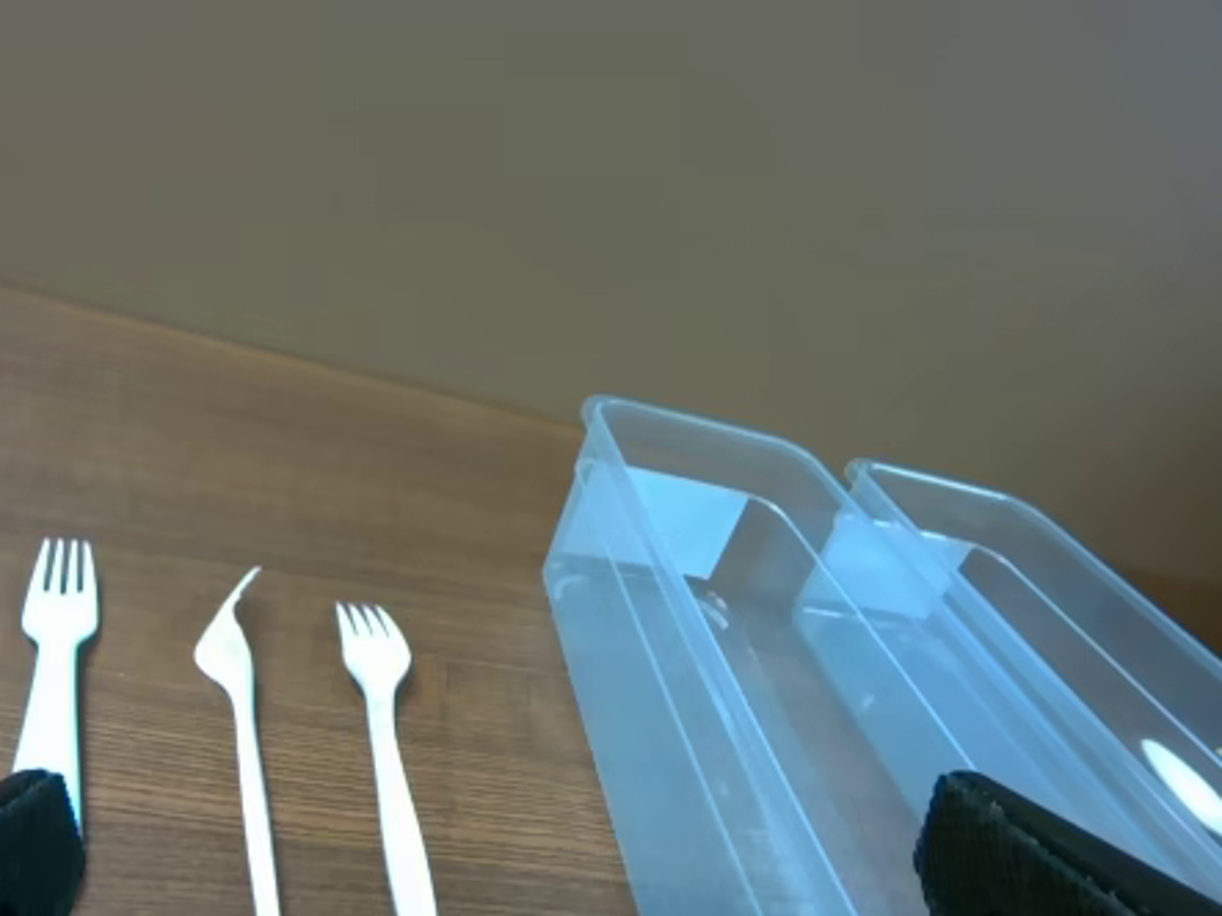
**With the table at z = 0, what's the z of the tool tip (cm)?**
~17.9 cm

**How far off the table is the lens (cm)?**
~25.2 cm

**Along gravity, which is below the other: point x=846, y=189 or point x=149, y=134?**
point x=149, y=134

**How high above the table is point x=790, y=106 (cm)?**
~24.8 cm

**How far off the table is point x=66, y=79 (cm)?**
~13.3 cm

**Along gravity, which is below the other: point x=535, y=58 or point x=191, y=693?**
point x=191, y=693

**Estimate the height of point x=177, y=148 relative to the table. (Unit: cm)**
~11.3 cm

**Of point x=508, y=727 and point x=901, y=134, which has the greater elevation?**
point x=901, y=134

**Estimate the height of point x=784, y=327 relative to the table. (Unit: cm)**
~11.4 cm

